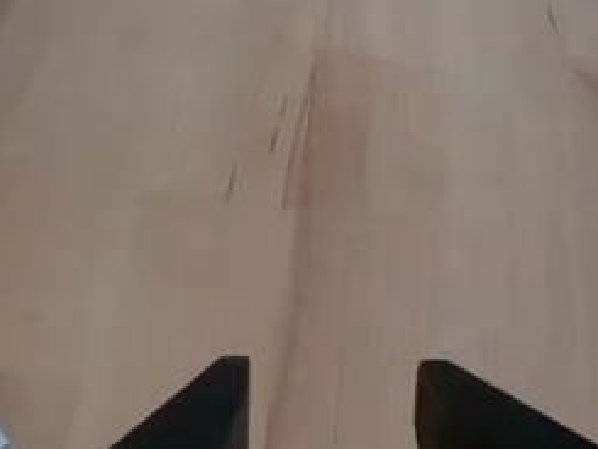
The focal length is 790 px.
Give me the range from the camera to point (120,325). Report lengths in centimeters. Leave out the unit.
20.7
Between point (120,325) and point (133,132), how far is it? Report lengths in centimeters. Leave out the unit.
7.0
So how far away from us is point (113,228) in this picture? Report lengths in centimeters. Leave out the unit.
22.6
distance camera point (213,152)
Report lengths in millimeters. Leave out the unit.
248
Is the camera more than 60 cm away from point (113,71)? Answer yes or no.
No
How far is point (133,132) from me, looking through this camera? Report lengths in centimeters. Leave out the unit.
24.9
